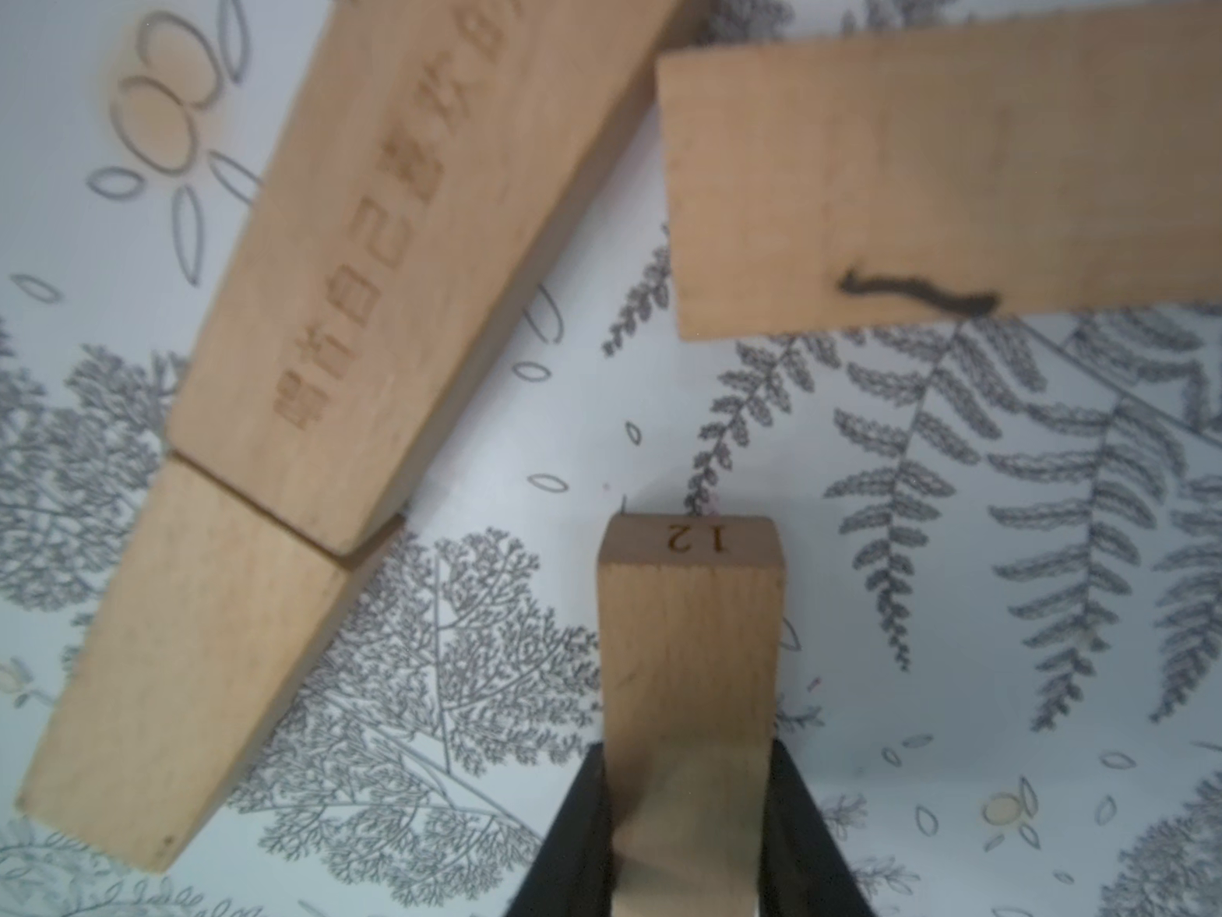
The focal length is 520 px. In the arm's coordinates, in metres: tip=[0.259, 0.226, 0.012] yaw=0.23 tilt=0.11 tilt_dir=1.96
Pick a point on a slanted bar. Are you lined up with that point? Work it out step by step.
Slanted bar: pixel (391, 250)
Going straight down, the gripper lands at: (681, 769)
Offset right in the image ≈ -0.031 m
Offset up in the image ≈ 0.081 m
Image right, in the arm's axes = (cos(yaw), sin(yaw)) = (cos(0.23), sin(0.23)) = (0.974, 0.228)
Image up, in the arm's axes = (-sin(yaw), cos(yaw)) = (-0.228, 0.974)
Move = offset right × image right + offset up × image up = -0.031 × (0.974, 0.228) + 0.081 × (-0.228, 0.974) = (-0.049, 0.072) m
Goal = tip + move = (0.259, 0.226) + (-0.049, 0.072) = (0.210, 0.298) m
Distance to move = √((-0.049)² + 0.072²) = 0.087 m
Lined up (within 0.02 m)? 0.087 ≥ 0.02, so no
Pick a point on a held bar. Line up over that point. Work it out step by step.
Held bar: pixel (688, 647)
Going straight down, the gripper lands at: (681, 769)
Offset right in the image ≈ 0.001 m
Offset up in the image ≈ 0.035 m
Image right, in the arm's axes = (cos(yaw), sin(yaw)) = (cos(0.23), sin(0.23)) = (0.974, 0.228)
Image up, in the arm's axes = (-sin(yaw), cos(yaw)) = (-0.228, 0.974)
Move = offset right × image right + offset up × image up = 0.001 × (0.974, 0.228) + 0.035 × (-0.228, 0.974) = (-0.007, 0.034) m
Goal = tip + move = (0.259, 0.226) + (-0.007, 0.034) = (0.252, 0.260) m
Distance to move = √((-0.007)² + 0.034²) = 0.035 m
Lined up before moving (within 0.02 m)? 0.035 ≥ 0.02, so no
